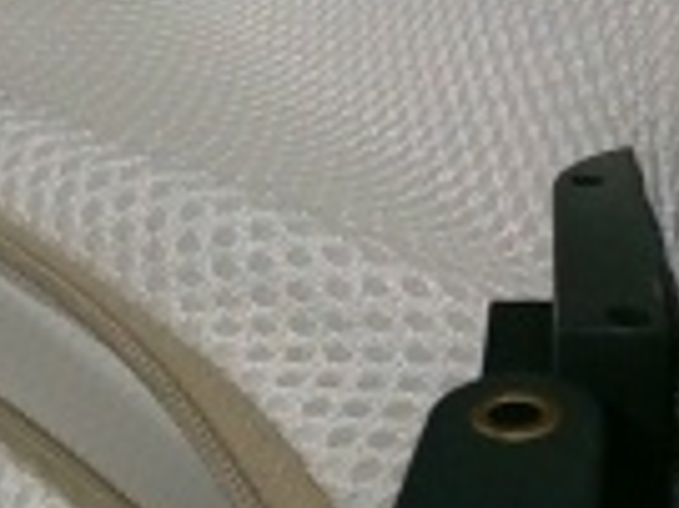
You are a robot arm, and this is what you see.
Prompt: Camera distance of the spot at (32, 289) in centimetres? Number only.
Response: 15.5

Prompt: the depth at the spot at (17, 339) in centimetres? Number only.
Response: 15.8

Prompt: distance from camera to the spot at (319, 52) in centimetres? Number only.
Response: 19.9

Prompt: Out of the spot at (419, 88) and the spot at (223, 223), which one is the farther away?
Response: spot at (419, 88)

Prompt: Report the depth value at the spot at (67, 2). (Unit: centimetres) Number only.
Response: 23.8

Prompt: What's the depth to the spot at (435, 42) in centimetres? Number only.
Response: 18.5

